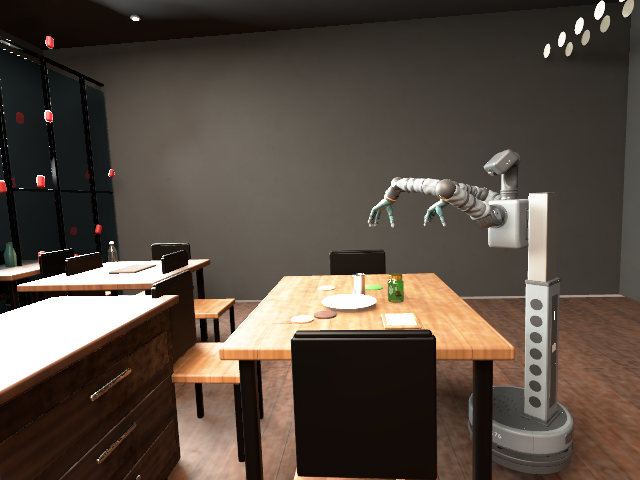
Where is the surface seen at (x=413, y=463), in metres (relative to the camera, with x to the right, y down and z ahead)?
(0.261, 0.625, 1.056)

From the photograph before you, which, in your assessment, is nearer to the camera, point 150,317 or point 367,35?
point 150,317

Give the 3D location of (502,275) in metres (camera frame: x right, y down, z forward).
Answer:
(2.222, 0.432, 4.599)

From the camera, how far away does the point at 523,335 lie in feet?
10.898

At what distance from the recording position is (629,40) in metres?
4.207

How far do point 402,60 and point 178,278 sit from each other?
3779mm

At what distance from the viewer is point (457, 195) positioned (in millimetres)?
1534

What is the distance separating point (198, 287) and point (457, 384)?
2278 mm

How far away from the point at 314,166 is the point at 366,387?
385.5 centimetres

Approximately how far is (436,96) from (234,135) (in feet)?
8.149

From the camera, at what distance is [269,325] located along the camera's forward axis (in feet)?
5.038

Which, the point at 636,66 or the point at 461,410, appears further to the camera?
the point at 636,66

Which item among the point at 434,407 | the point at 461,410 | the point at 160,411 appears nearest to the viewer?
the point at 434,407

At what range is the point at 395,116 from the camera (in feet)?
14.815

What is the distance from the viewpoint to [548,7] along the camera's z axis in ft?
13.877

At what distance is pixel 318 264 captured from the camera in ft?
15.712

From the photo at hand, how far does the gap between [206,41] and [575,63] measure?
4.319 meters

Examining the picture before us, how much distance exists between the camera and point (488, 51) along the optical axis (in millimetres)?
4348

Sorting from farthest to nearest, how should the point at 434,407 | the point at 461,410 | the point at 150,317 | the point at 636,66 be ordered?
the point at 636,66 → the point at 461,410 → the point at 150,317 → the point at 434,407

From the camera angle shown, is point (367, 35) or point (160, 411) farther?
point (367, 35)

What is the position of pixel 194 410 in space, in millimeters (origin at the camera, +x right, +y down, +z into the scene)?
(-769, 1044, 2314)

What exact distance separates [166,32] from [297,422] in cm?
484.3

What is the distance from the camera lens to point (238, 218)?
4.819 meters
